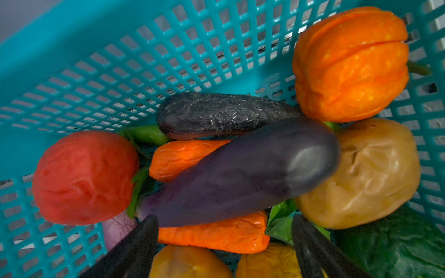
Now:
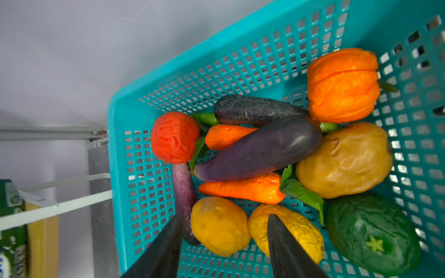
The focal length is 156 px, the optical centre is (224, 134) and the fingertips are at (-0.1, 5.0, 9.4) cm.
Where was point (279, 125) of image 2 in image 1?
[270, 137]
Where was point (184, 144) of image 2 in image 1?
[106, 189]
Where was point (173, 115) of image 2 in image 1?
[73, 141]
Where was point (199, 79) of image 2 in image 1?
[117, 70]
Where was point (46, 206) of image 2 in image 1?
out of view
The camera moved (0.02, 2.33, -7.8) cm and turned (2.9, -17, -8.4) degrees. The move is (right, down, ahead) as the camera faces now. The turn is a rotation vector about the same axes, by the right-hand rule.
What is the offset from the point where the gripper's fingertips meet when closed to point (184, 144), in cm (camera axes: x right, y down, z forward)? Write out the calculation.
Match in image 1: (106, 189)
Lens distortion: small
Corrected for the turn = (106, 189) rotated by (-2.9, 17, 8.4) degrees = (160, 176)
Disparity in y = 176 - 144 = 32 px
Pixels from centre = 176 - 134 = 42 px
Depth = (focal length · move down - pixels from centre · move ahead) / disparity = (156 · 2.33 - 42 · (-7.8)) / 32 = (363.48 - (-327.6)) / 32 = 691.08 / 32 = 21.6 cm
Right of the camera = (x - centre x) · depth / focal length = (184 - 224) · 21.6 / 156 = -5.5 cm
Down from the camera = (y - centre y) · depth / focal length = (144 - 134) · 21.6 / 156 = 1.4 cm
Offset = (right, down, depth) - fingertips = (-5.5, 1.4, 21.6) - (-0.1, 5.0, 9.4) = (-5.4, -3.6, 12.2) cm
Between the fingers? no
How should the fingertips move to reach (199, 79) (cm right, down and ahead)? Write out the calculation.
Match in image 1: (117, 70)
Lens distortion: small
Corrected for the turn = (117, 70) rotated by (-2.9, 17, 8.4) degrees = (184, 77)
Disparity in x = 184 - 199 = -15 px
Pixels from centre = 184 - 224 = -40 px
Depth = (focal length · move right - pixels from centre · move ahead) / disparity = (156 · 0.02 - (-40) · (-7.8)) / (-15) = (3.12 - 312) / (-15) = -308.88 / (-15) = 20.6 cm
Right of the camera ≈ -3.3 cm
Down from the camera ≈ -6.7 cm
Offset = (right, down, depth) - fingertips = (-3.3, -6.7, 20.6) - (-0.1, 5.0, 9.4) = (-3.2, -11.7, 11.2) cm
Between the fingers? no
